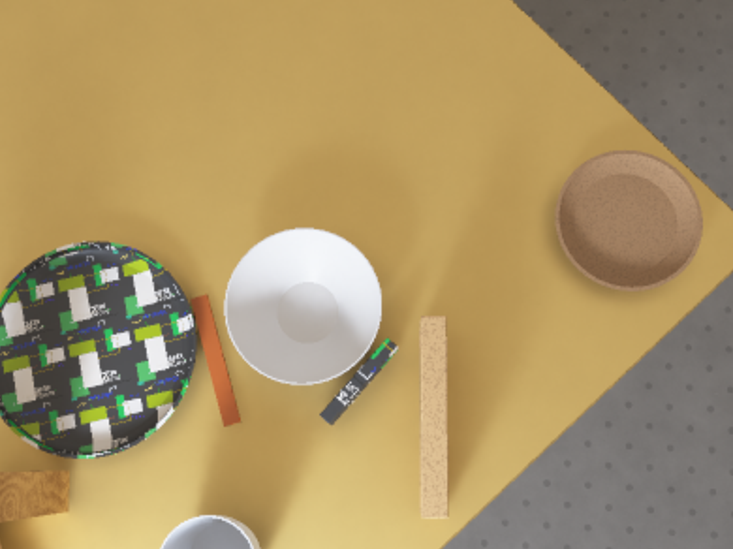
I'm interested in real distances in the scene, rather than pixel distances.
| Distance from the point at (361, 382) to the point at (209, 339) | 15.5 cm |
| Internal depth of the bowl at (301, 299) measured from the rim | 4.4 cm |
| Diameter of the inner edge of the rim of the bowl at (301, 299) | 13.8 cm |
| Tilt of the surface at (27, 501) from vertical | 0° |
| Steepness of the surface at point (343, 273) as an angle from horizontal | 45° |
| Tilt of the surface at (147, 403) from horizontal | 1° |
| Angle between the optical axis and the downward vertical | 11° |
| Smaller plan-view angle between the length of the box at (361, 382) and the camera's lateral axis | 49° |
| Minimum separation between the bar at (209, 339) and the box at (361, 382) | 7.6 cm |
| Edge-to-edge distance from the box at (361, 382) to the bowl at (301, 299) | 0.6 cm |
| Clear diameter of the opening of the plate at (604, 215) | 12.7 cm |
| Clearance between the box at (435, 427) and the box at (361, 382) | 2.0 cm |
